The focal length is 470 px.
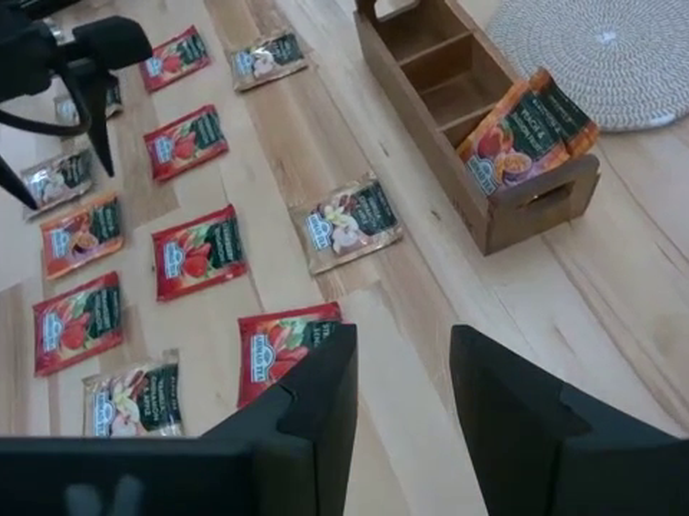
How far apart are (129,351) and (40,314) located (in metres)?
0.094

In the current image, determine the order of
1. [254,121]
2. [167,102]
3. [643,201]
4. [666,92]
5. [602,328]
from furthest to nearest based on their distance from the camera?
[167,102], [254,121], [666,92], [643,201], [602,328]

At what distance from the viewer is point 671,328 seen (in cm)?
27.9

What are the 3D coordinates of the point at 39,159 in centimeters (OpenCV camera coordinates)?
(-31.3, -10.1, 48.7)

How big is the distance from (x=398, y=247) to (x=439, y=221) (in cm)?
3.7

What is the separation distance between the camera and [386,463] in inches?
11.17

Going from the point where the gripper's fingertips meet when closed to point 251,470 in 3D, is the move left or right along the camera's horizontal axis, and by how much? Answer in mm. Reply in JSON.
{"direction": "left", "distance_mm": 22}

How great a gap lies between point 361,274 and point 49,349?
0.254 meters

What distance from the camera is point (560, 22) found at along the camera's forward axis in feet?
1.318

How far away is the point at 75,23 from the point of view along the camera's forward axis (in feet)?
1.944

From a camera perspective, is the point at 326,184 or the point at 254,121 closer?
the point at 326,184

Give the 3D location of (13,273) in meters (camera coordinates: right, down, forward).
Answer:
(-0.297, 0.014, 0.425)

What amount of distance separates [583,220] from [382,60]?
0.200 meters

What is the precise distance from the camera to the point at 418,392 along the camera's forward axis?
0.981 feet

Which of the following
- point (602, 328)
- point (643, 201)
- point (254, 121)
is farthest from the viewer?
point (254, 121)

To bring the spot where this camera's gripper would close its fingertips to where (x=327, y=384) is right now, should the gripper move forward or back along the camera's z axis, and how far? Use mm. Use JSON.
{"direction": "back", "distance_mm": 34}

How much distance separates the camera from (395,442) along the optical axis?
28.8 cm

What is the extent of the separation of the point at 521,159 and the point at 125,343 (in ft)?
1.049

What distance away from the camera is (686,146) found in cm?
33.0

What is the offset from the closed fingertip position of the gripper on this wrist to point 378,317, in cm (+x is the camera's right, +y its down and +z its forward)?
(1.0, 2.3, 21.9)

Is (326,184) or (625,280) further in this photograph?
(326,184)

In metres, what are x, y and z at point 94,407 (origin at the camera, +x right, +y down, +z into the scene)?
(-0.181, 0.109, 0.341)

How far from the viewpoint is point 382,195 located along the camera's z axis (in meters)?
0.367

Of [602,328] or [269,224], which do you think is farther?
[269,224]

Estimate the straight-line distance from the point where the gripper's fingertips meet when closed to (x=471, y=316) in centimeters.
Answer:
21.8

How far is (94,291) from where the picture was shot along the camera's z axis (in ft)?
1.273

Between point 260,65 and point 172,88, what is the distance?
0.099 metres
